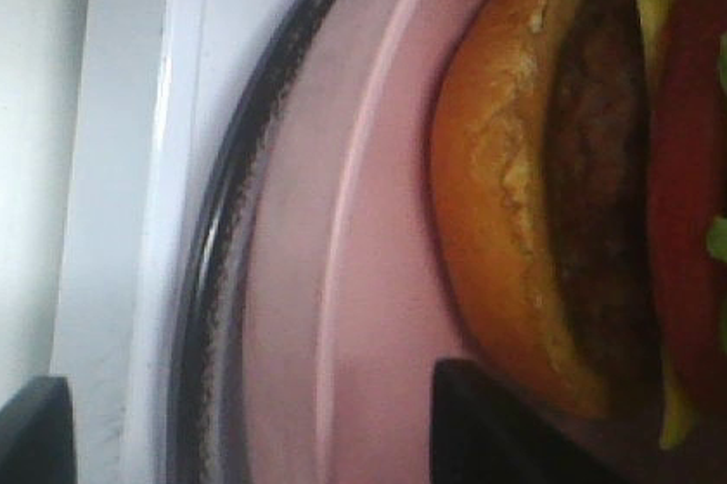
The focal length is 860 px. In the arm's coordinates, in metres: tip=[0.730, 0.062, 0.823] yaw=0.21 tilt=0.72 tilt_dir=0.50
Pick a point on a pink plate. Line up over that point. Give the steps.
Pink plate: at (366, 337)
Where the gripper would land: (102, 357)
Offset right in the picture ≈ 0.053 m
Offset up in the picture ≈ -0.004 m
Picture right, in the arm's axes = (cos(yaw), sin(yaw)) = (cos(0.21), sin(0.21)) = (0.978, 0.208)
Picture up, in the arm's axes = (-sin(yaw), cos(yaw)) = (-0.208, 0.978)
Move = offset right × picture right + offset up × picture up = 0.053 × (0.978, 0.208) + (-0.004) × (-0.208, 0.978) = (0.053, 0.007) m
Goal = tip + move = (0.730, 0.062) + (0.053, 0.007) = (0.783, 0.069) m
Length of the move = √(0.053² + 0.007²) = 0.053 m
Lined up to begin with (within 0.02 m)? 0.053 ≥ 0.02, so no
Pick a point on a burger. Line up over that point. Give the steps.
Burger: at (606, 165)
Where the gripper would land: (102, 357)
Offset right in the picture ≈ 0.075 m
Offset up in the picture ≈ 0.033 m
Picture right, in the arm's axes = (cos(yaw), sin(yaw)) = (cos(0.21), sin(0.21)) = (0.978, 0.208)
Picture up, in the arm's axes = (-sin(yaw), cos(yaw)) = (-0.208, 0.978)
Move = offset right × picture right + offset up × picture up = 0.075 × (0.978, 0.208) + 0.033 × (-0.208, 0.978) = (0.066, 0.048) m
Goal = tip + move = (0.730, 0.062) + (0.066, 0.048) = (0.796, 0.110) m
Length of the move = √(0.066² + 0.048²) = 0.082 m
Lined up to begin with (within 0.02 m)? 0.082 ≥ 0.02, so no
